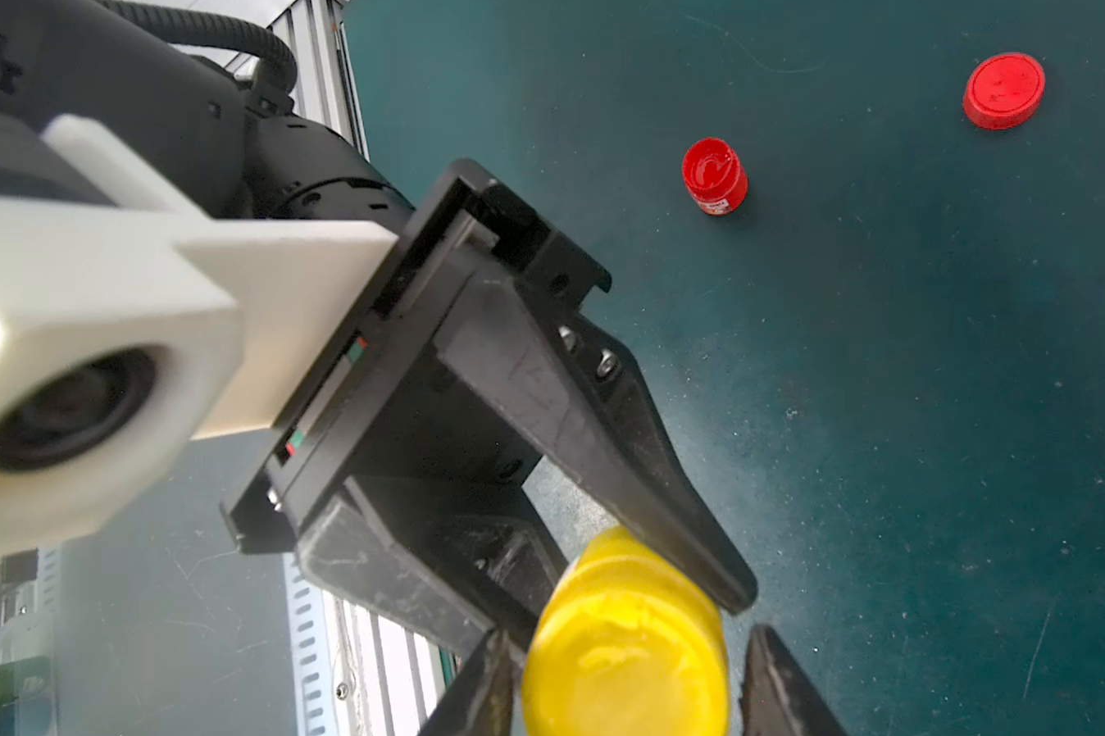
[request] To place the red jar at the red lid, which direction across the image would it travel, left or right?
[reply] right
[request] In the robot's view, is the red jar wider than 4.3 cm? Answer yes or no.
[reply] no
